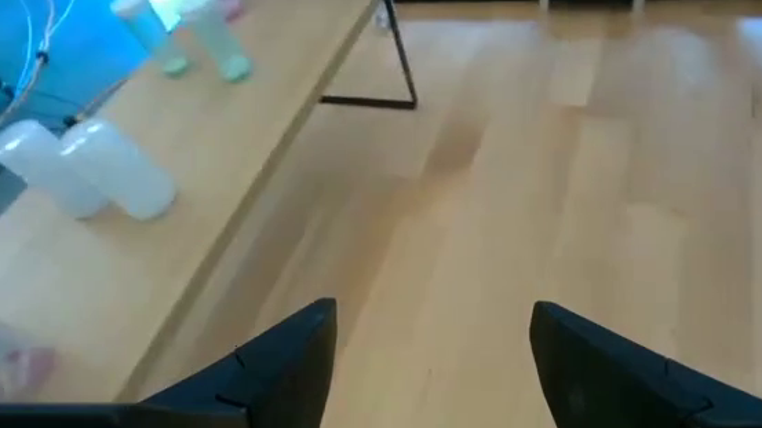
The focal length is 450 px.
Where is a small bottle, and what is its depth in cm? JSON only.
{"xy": [25, 146], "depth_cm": 26.0}
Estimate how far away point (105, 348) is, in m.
0.242
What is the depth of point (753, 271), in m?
0.327
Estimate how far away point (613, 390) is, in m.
0.073
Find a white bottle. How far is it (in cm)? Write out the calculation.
Location: (102, 154)
Opposite edges: (100, 190), (136, 145)
Span in the image = √((136 − 100)² + (190 − 145)²) = 58 px
Real span ≈ 3.4 cm
Depth = focal length × real span / span in the image = 450 × 3.4 / 58 = 26.4 cm
